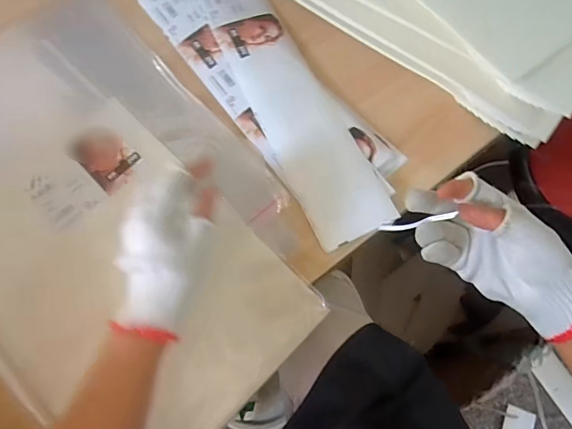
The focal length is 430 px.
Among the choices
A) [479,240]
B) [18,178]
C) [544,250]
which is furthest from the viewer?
[18,178]

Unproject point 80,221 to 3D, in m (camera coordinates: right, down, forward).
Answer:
(-0.227, 0.008, 0.479)

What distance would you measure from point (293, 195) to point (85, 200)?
236mm

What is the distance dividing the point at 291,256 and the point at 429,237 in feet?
0.555

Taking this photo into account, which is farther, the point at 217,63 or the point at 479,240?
the point at 217,63

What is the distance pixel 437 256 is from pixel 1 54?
0.572 meters

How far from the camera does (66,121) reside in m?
0.521

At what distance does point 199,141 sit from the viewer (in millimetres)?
511

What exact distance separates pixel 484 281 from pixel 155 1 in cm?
52.0

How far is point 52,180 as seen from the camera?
0.501m

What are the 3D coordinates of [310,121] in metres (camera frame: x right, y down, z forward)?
(0.029, -0.111, 0.502)

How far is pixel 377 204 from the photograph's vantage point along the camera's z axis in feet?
1.534

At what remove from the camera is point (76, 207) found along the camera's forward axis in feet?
1.592

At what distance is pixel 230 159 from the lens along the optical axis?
0.502 m

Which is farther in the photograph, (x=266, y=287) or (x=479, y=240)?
(x=266, y=287)

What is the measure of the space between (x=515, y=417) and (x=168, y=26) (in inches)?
49.01

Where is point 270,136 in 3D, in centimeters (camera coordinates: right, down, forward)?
(-1.8, -9.3, 50.4)

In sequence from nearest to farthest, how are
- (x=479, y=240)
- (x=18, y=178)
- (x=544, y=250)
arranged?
(x=544, y=250) → (x=479, y=240) → (x=18, y=178)

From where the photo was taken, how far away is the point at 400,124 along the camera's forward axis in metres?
0.522

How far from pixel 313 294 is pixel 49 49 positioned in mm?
450

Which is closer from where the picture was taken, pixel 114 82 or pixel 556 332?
pixel 556 332

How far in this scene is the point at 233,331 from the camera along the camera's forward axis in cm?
46.1

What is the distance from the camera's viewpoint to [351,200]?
476 mm
